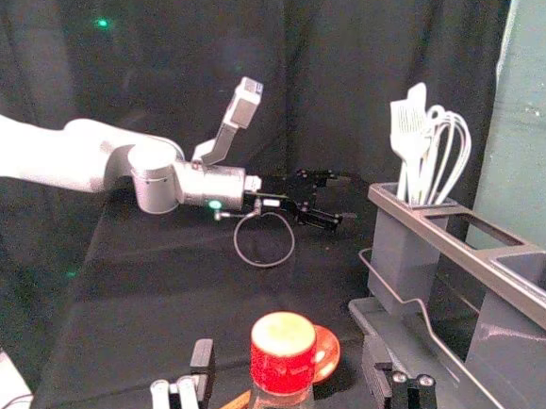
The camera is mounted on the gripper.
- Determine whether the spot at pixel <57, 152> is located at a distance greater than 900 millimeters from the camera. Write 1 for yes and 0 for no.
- 0
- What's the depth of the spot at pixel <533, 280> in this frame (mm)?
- I'd say 261 millimeters.
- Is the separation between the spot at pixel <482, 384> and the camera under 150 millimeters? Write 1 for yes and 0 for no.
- 0
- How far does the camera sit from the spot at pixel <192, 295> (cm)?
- It's about 47.5 centimeters away.
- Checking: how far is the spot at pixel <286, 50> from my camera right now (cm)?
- Somewhere near 83.0 centimeters.
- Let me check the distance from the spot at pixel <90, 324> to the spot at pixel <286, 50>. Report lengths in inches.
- Roughly 26.7 inches.
